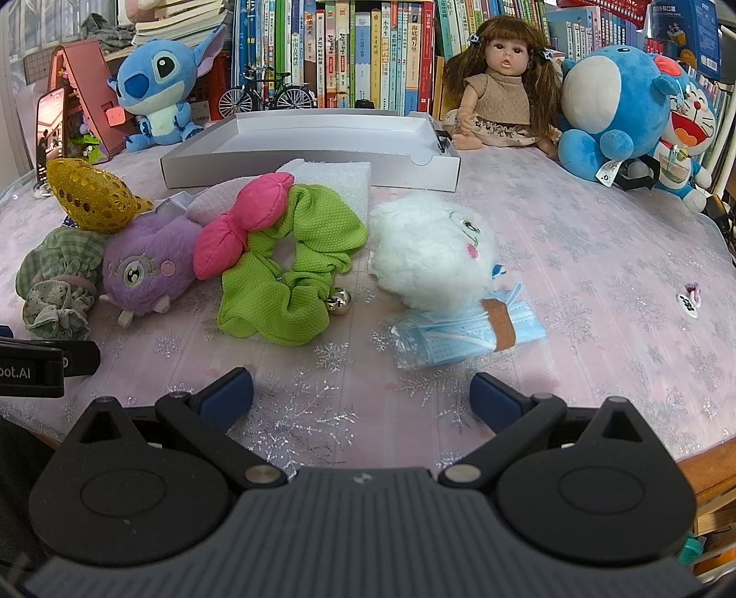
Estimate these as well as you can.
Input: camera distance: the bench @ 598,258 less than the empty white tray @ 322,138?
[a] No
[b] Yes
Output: [b]
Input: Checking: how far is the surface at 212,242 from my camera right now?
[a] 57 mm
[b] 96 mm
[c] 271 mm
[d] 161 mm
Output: [d]
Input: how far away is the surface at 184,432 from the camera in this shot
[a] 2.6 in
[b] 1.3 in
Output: [a]
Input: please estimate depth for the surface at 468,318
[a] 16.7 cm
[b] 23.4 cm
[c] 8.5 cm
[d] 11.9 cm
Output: [a]
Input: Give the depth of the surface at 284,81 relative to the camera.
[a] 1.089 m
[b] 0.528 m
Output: [b]
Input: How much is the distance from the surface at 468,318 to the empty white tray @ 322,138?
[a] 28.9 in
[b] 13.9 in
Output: [b]
